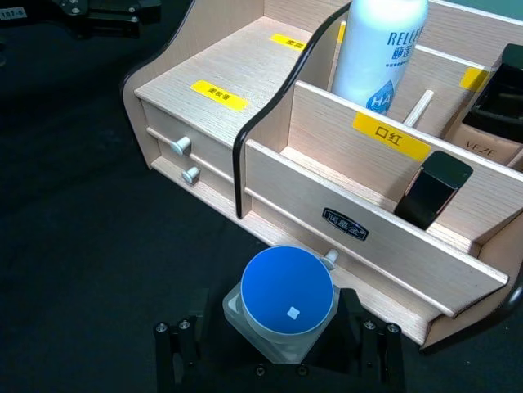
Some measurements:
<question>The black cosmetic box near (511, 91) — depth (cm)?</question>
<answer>~17.1 centimeters.</answer>
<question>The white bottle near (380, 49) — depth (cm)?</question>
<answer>~18.4 centimeters.</answer>
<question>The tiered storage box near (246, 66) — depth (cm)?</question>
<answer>~27.4 centimeters.</answer>
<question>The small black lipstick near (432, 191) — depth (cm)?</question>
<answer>~15.4 centimeters.</answer>
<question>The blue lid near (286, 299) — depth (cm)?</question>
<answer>~19.2 centimeters.</answer>
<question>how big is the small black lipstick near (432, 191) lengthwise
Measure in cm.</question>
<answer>~4.0 centimeters.</answer>
